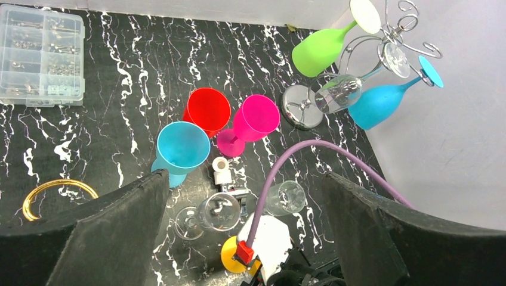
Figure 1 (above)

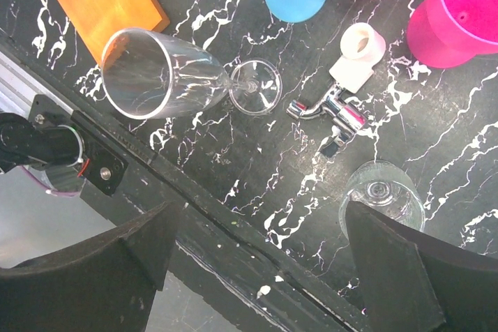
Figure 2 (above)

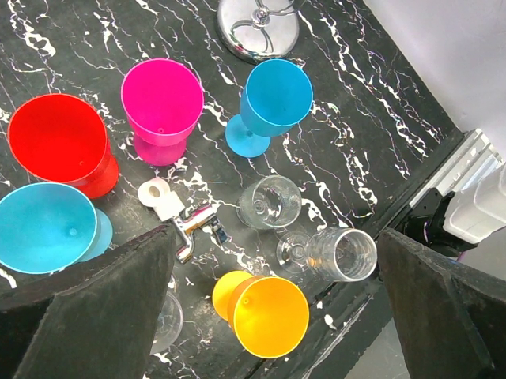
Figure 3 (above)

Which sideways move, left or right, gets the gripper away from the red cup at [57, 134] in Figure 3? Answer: right
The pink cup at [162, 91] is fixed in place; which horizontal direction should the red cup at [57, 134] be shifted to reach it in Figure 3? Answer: right
